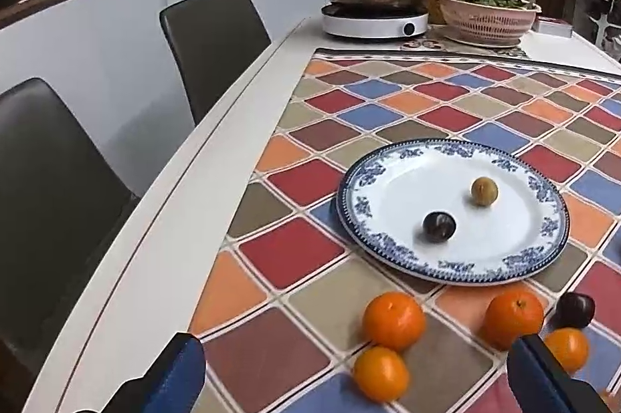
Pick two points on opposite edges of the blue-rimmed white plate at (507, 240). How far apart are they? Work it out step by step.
Physical span ≈ 21.6 cm
Edge pixels: (337, 193), (568, 230)
Span in pixels = √((568 - 337)² + (230 - 193)²) = 234 px
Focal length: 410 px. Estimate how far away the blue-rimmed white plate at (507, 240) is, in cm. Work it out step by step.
Distance from the camera = focal length × physical span / span in pixels = 410 × 21.6 / 234 = 37.8 cm
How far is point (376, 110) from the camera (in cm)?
56.0
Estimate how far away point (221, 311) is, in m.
0.295
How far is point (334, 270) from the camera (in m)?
0.328
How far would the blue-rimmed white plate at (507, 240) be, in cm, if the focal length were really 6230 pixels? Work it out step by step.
Distance from the camera = focal length × physical span / span in pixels = 6230 × 21.6 / 234 = 575.1 cm
